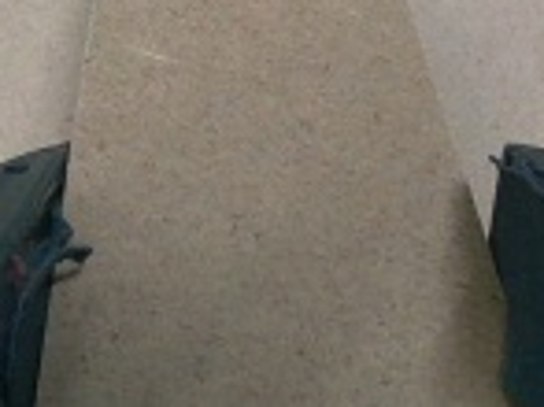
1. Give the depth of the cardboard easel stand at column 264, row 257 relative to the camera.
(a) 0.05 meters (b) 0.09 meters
(b) 0.09 meters
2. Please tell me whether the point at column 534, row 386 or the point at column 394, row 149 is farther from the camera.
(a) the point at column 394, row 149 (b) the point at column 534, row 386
(a) the point at column 394, row 149
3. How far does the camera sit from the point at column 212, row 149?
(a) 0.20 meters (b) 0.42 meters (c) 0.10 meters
(c) 0.10 meters
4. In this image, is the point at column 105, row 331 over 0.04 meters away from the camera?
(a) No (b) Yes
(b) Yes
